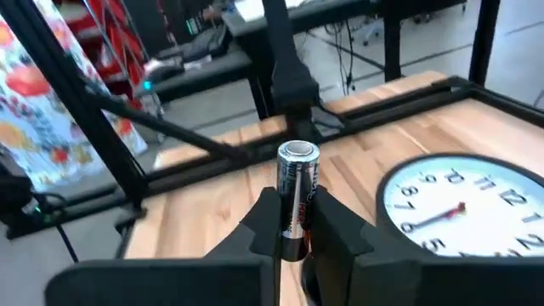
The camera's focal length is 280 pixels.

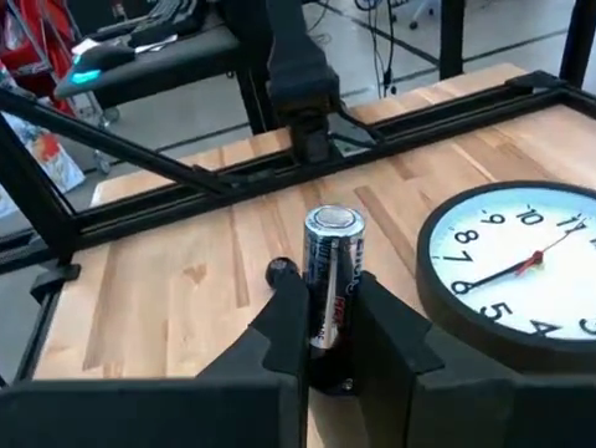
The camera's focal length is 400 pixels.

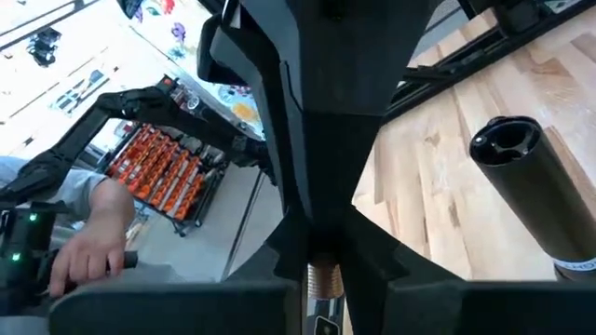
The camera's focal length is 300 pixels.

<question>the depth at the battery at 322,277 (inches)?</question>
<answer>3.8</answer>
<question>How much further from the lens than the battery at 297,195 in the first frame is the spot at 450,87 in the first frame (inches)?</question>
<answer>20.4</answer>
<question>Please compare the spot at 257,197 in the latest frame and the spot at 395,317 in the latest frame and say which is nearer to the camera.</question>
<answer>spot at 395,317 in the latest frame</answer>
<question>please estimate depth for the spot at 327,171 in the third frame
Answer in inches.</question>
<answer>3.2</answer>
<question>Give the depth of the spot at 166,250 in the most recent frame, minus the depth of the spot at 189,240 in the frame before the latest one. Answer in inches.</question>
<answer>116.3</answer>
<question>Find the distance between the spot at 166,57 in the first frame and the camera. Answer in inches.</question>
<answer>43.9</answer>
